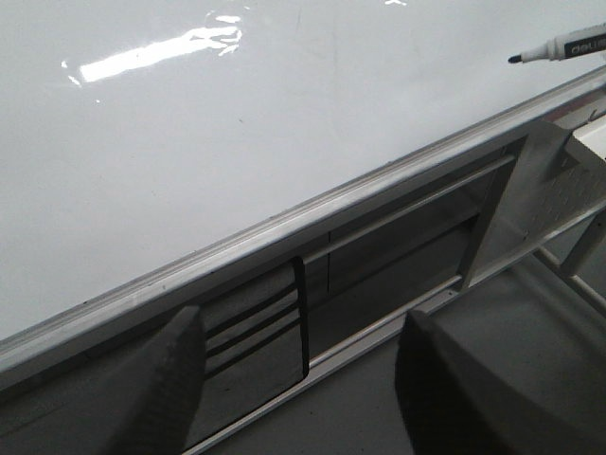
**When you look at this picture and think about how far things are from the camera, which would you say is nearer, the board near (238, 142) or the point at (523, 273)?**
board near (238, 142)

